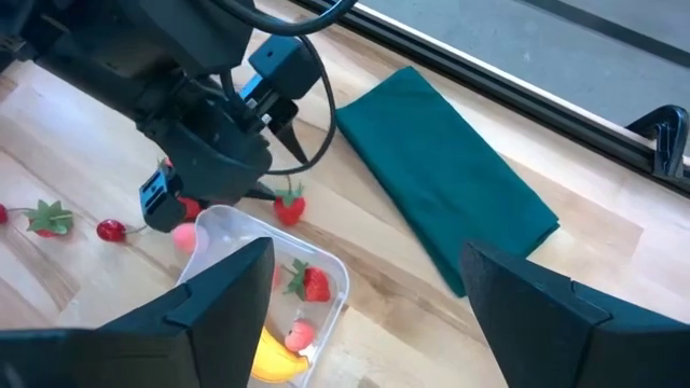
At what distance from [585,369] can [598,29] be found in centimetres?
178.1

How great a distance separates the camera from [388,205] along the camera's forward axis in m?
0.368

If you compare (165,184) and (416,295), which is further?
(416,295)

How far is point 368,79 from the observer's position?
1.356 ft

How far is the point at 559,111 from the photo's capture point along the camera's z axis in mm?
374

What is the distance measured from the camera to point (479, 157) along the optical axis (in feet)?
1.209

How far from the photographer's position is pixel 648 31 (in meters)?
1.370

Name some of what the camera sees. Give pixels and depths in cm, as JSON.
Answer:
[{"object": "green cloth", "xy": [447, 177], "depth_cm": 36.5}]

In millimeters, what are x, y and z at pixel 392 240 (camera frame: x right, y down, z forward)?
(50, 48, 357)

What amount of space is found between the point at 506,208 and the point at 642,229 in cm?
13.8

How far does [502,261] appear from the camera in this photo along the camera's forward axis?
8.7 cm

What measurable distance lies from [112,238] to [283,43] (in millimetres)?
265

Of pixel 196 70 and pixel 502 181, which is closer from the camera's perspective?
pixel 196 70

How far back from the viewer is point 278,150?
39.3 cm

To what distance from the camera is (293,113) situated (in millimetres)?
279

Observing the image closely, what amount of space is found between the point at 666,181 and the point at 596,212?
0.080 metres

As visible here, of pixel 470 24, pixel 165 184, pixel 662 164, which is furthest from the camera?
pixel 470 24

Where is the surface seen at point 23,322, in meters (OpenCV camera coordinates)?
(-0.323, 0.130, 0.350)
